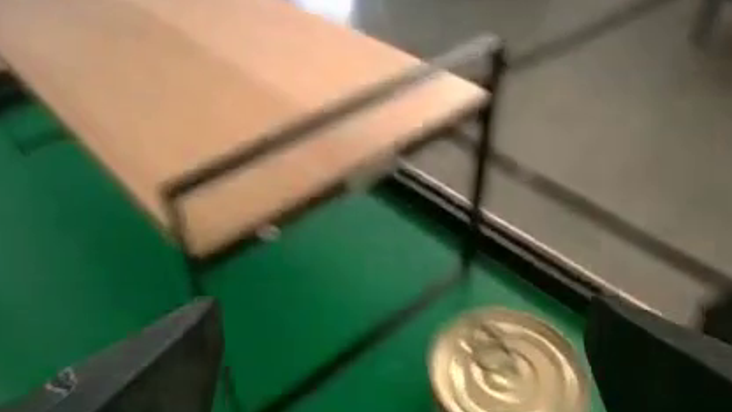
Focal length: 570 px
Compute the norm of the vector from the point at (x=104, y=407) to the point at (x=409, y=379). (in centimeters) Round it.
31 cm
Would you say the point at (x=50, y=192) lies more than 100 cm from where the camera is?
no
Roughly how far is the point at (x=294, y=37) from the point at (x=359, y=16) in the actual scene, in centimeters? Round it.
259 cm
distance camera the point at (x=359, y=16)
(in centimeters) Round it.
285 cm
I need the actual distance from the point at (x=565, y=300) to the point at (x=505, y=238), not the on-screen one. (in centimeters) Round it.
7 cm
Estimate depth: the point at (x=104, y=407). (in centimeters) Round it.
6 cm
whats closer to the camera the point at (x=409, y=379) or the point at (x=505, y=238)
the point at (x=409, y=379)
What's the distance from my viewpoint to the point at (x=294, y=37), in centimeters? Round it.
39 cm
